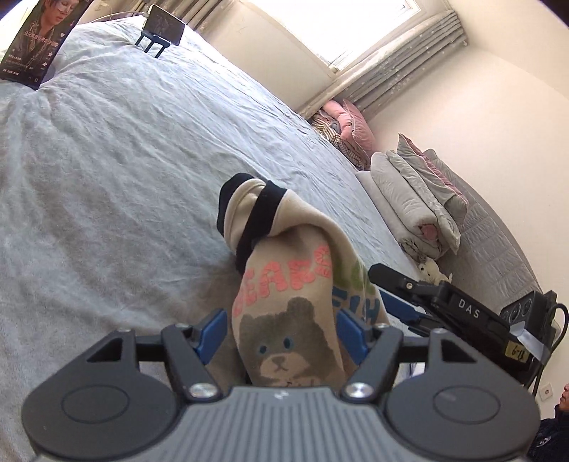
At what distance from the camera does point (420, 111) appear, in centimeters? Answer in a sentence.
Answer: The range from the camera to point (420, 111) is 216.5 centimeters.
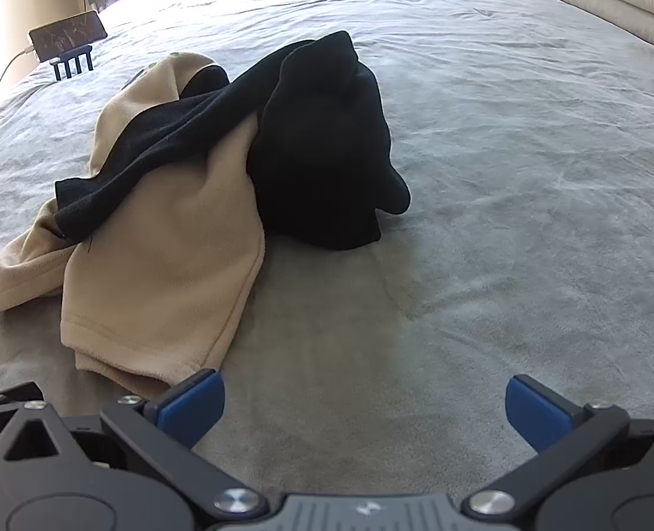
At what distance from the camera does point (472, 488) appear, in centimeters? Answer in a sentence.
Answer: The range from the camera to point (472, 488) is 15.4 centimeters.
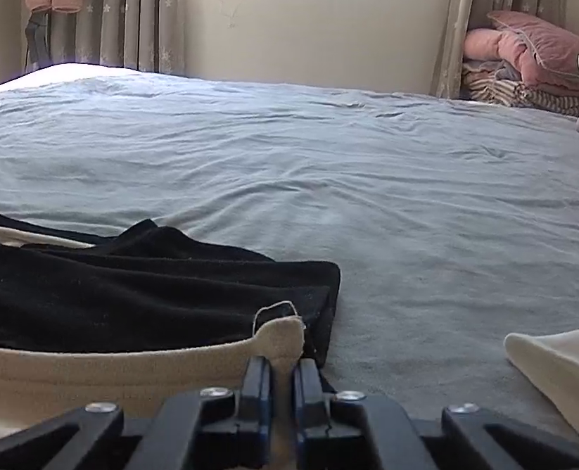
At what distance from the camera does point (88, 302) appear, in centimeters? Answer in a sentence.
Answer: The range from the camera to point (88, 302) is 25.9 centimeters.
